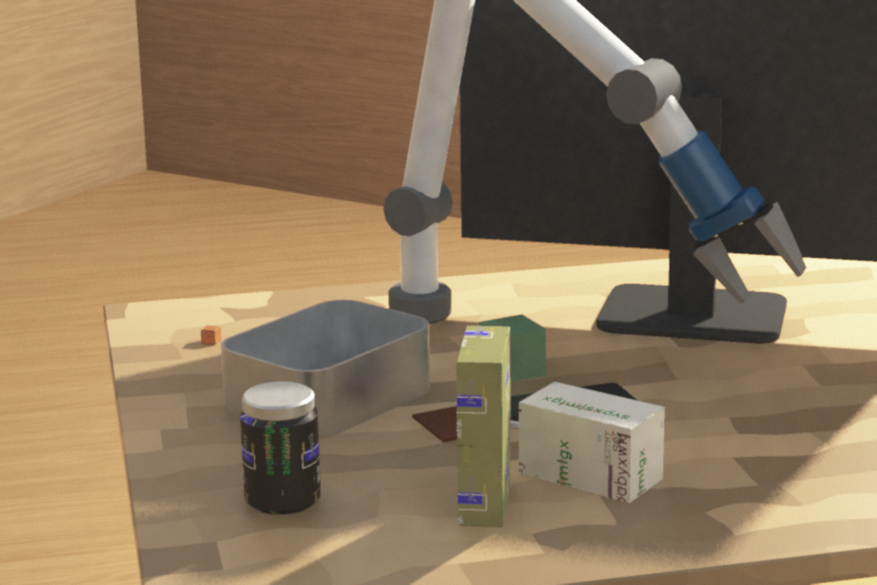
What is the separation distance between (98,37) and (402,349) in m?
3.727

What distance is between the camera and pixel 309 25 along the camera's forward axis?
17.262 feet

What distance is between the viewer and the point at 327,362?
6.886 feet

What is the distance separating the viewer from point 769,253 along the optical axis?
86.21 inches

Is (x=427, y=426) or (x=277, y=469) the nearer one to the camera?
(x=277, y=469)

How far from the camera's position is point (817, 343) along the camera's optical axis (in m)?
2.144

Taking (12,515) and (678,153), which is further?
(12,515)

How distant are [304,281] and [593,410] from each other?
2934 mm

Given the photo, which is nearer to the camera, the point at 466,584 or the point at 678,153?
the point at 466,584

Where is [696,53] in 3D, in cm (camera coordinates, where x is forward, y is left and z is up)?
(213.7, -30.2, 28.0)

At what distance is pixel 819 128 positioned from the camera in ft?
6.982

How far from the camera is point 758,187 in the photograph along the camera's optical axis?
2168mm

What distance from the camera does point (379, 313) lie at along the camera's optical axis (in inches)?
81.10

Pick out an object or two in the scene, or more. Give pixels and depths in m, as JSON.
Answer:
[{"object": "box", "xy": [591, 441], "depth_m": 1.739}, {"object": "monitor", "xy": [608, 176], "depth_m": 2.210}]

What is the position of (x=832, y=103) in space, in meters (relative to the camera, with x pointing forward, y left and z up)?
(2.116, -0.457, 0.219)

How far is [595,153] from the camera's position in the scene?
2205mm

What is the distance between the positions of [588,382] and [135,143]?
3.855m

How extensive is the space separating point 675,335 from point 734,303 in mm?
126
